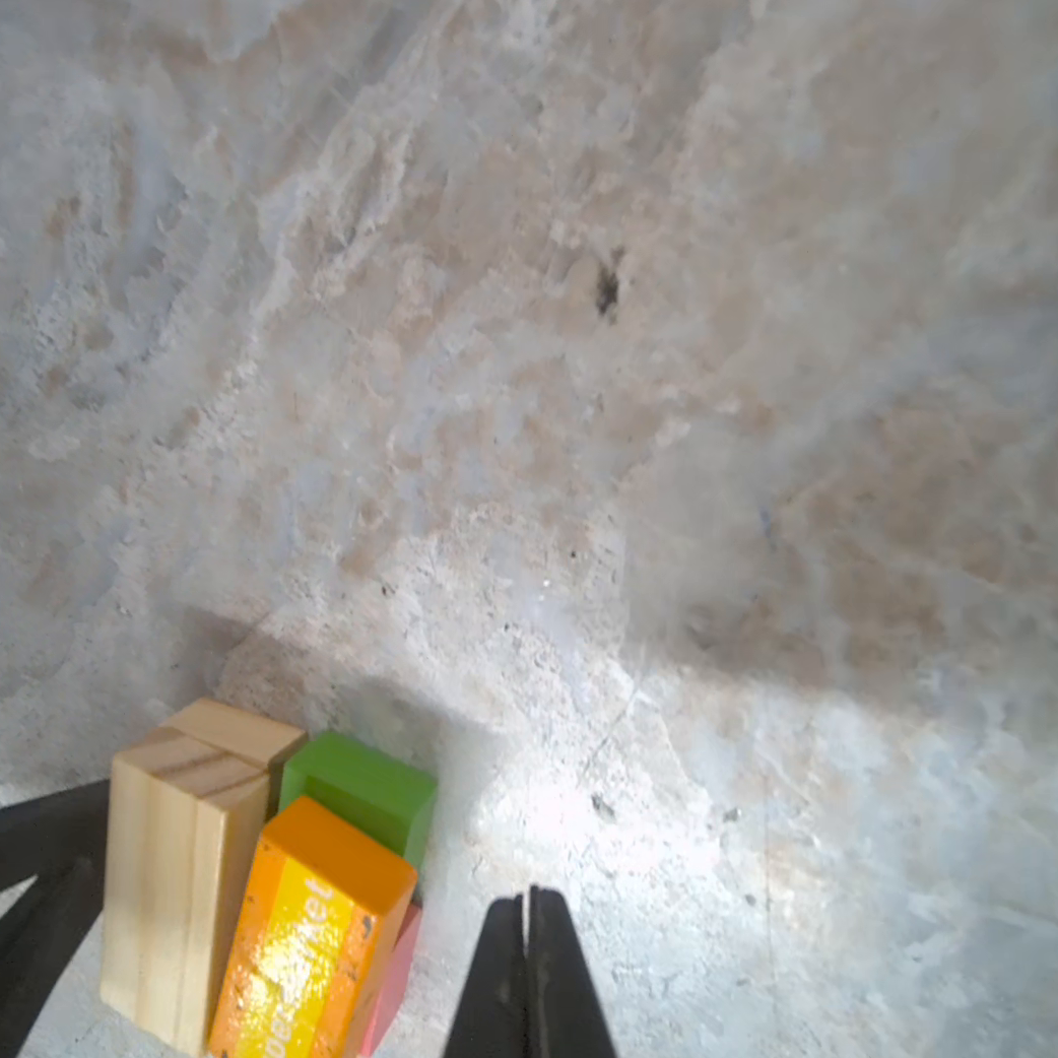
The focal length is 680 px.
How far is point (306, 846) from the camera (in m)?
0.130
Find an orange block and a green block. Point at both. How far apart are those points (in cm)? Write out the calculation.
Orange block: pixel (326, 901), depth ~ 12.5 cm
Green block: pixel (380, 795), depth ~ 14.0 cm
Difference in the image plane ~ 1.5 cm
Depth difference = 14.0 - 12.5 = 1.5 cm
Straight-line distance = sqrt(difference in the image plane**2 + depth difference**2) = sqrt(1.5**2 + 1.5**2) = 2.1 cm
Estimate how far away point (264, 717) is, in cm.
16.1
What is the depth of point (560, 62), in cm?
11.4
